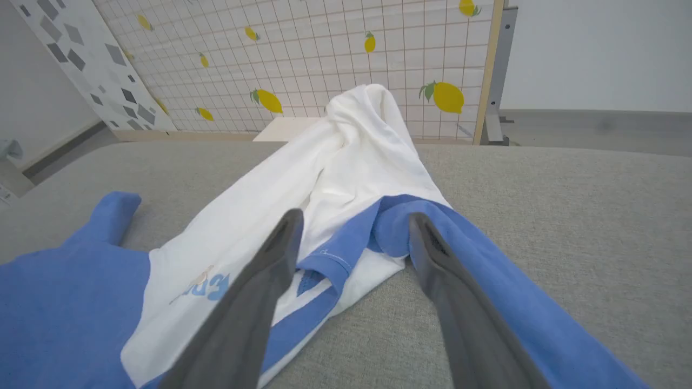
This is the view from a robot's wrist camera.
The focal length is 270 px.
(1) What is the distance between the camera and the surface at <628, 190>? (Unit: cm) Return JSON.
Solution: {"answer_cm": 22.9}
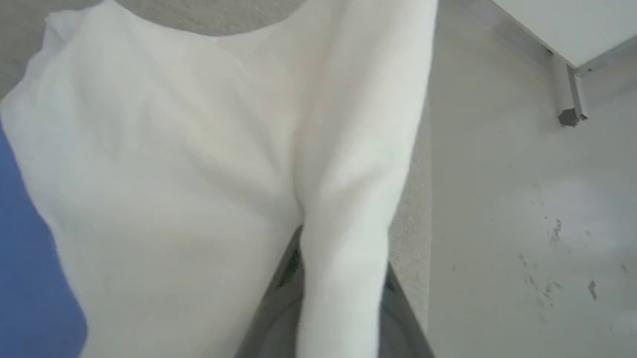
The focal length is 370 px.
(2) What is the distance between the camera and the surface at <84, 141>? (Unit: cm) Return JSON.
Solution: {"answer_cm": 14.0}
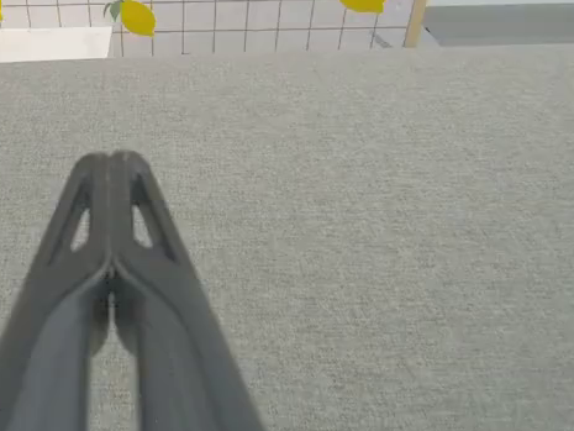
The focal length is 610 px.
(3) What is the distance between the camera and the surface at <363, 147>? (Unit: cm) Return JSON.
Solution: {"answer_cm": 36.9}
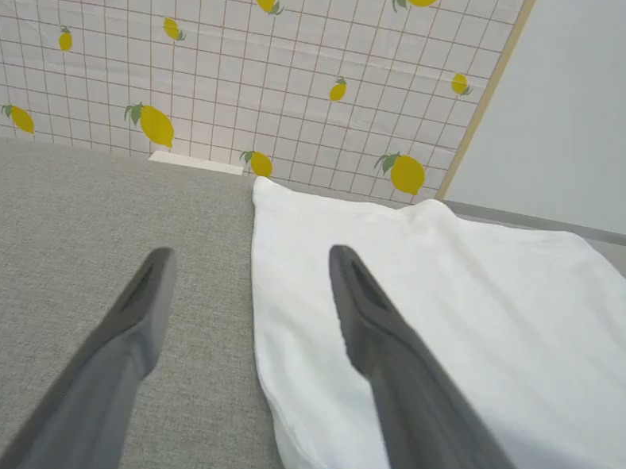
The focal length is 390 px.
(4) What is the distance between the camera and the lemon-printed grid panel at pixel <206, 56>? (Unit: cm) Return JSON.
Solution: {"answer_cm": 78.5}
